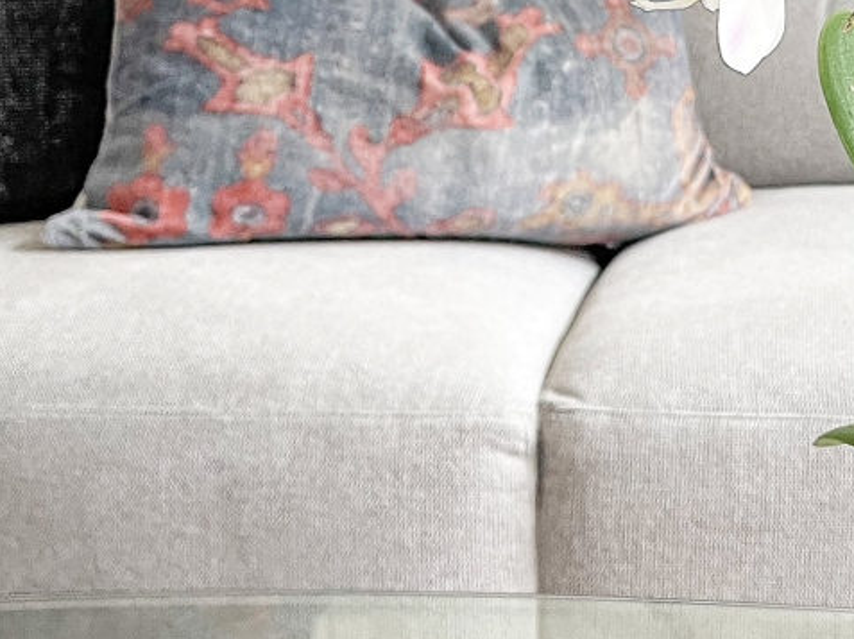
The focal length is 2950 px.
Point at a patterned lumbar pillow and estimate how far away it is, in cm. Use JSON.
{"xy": [387, 81], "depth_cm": 256.7}
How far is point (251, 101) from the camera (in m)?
2.536
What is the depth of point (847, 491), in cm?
217.0
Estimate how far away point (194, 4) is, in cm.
257.3
